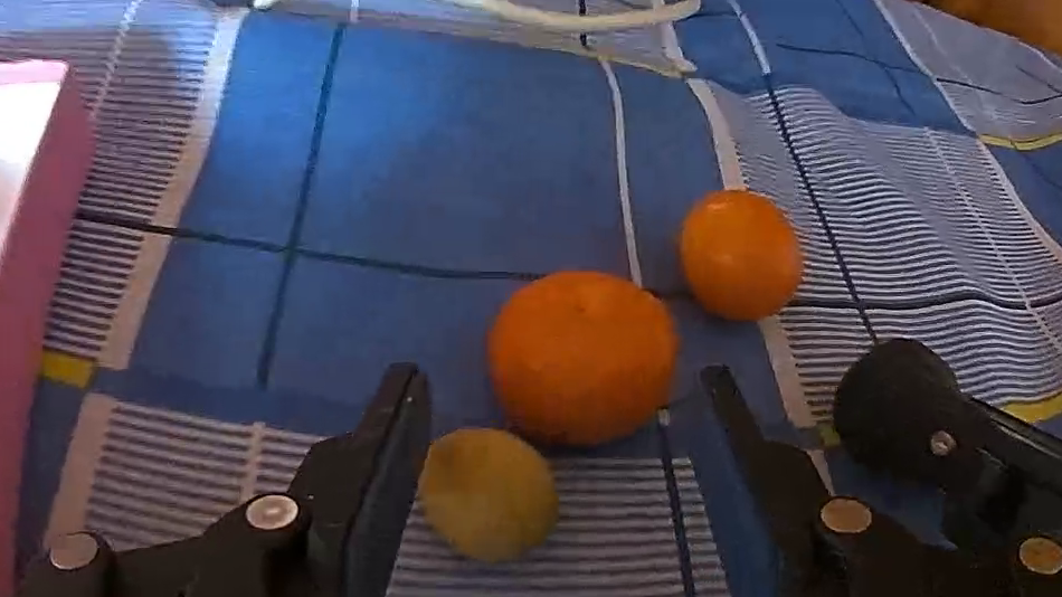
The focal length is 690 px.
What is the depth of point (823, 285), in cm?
21.4
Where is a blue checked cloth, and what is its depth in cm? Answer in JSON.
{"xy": [322, 190], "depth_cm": 19.0}
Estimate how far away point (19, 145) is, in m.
0.156
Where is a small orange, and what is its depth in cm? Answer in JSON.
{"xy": [582, 347], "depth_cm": 14.0}
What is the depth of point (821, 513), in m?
0.075
